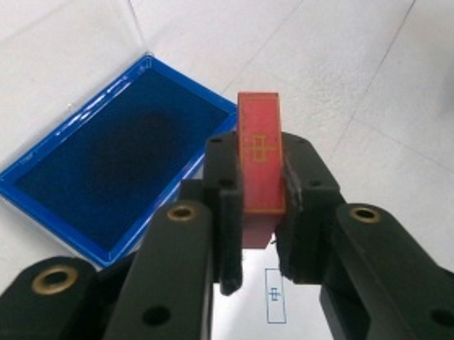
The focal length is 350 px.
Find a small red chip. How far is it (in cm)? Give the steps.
Pixel: (259, 134)
Edge pixels: (258, 94), (265, 248)
Apparent size = sqrt((265 - 258)^2 + (248 - 94)^2) = 154 px
Physical size: about 4.7 cm
Depth = focal length * physical size / apparent size = 350 * 4.7 / 154 = 10.7 cm
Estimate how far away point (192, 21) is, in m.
0.294
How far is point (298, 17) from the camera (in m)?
0.318
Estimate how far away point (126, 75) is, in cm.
23.1
